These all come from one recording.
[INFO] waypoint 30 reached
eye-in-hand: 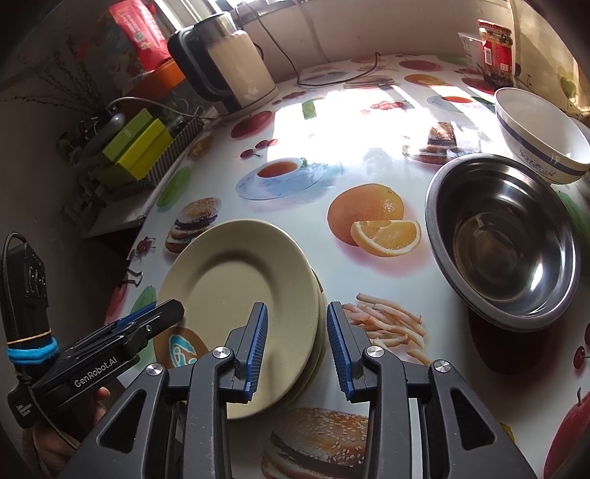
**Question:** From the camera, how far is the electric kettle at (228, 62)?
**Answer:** About 30.6 cm.

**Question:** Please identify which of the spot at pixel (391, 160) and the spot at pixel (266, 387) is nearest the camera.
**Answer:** The spot at pixel (266, 387).

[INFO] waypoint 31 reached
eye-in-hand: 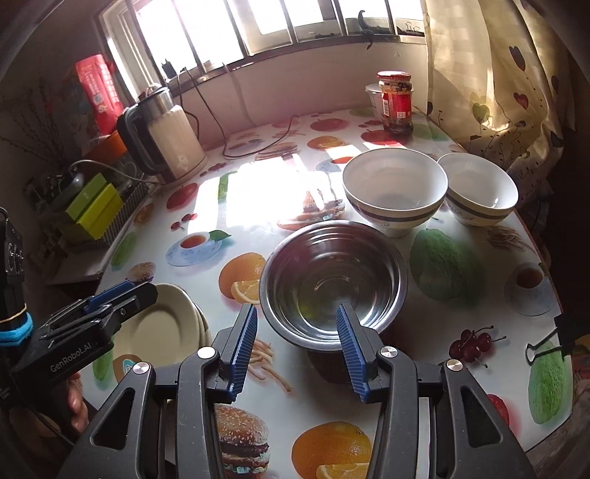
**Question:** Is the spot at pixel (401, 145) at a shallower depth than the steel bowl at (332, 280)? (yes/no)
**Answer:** No.

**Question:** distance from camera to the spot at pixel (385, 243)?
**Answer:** About 19.5 cm.

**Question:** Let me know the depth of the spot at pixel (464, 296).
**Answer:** About 17.7 cm.

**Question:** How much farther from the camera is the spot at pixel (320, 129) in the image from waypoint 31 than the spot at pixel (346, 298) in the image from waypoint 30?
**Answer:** 33.1 cm.

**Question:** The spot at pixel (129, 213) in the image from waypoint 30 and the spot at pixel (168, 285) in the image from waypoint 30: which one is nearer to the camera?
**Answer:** The spot at pixel (168, 285) in the image from waypoint 30.

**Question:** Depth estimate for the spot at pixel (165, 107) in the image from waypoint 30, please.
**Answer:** About 44.0 cm.

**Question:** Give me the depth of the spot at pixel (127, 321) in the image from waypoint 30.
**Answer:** About 15.7 cm.

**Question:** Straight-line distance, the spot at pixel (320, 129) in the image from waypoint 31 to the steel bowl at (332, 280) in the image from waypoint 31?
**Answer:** About 41.1 cm.

